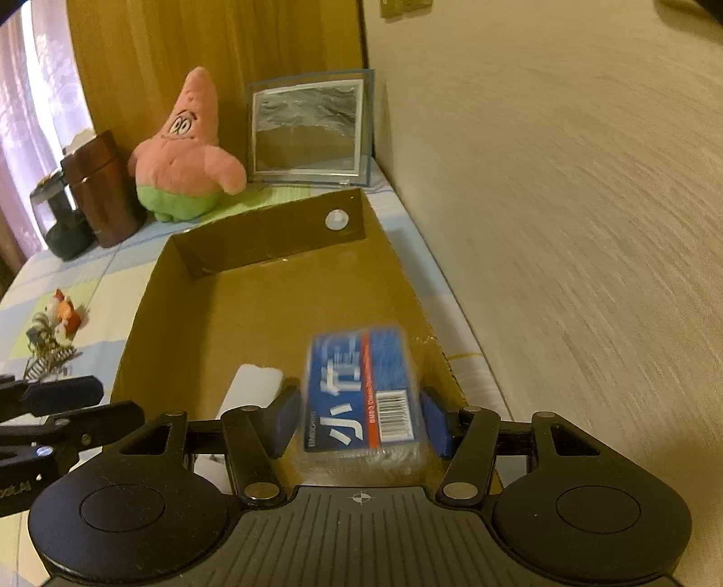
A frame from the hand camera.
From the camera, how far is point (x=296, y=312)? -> About 308 mm.
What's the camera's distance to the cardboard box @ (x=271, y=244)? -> About 354 mm.
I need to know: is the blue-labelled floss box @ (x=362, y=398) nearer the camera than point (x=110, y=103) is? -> Yep.
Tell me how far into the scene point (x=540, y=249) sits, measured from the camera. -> About 160 mm.
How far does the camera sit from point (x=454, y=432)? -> About 93 mm.
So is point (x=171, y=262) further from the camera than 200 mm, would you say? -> Yep.
